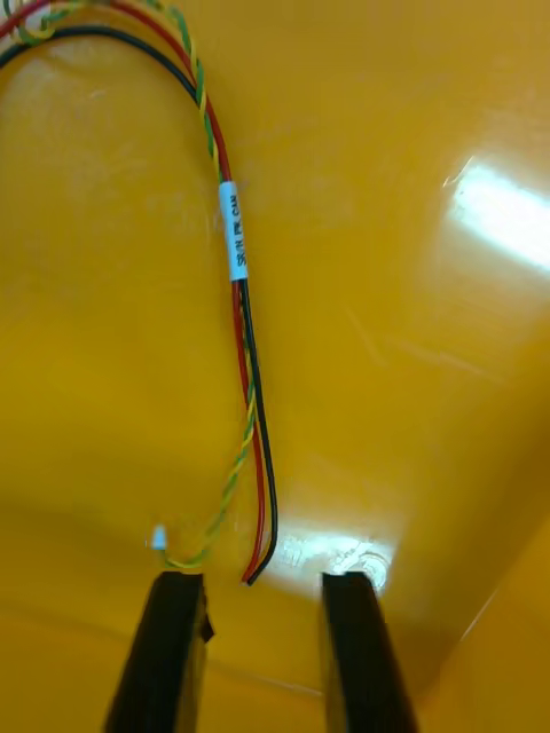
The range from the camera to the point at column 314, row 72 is 0.11 m.
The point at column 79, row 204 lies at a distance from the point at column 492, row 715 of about 0.20 m.
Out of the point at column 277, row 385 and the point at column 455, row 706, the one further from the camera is the point at column 455, row 706.
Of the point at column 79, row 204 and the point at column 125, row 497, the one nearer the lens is the point at column 79, row 204.
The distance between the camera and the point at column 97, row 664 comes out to 0.15 m.
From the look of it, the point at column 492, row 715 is 0.14 m from the camera.
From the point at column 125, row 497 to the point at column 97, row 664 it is 0.06 m.
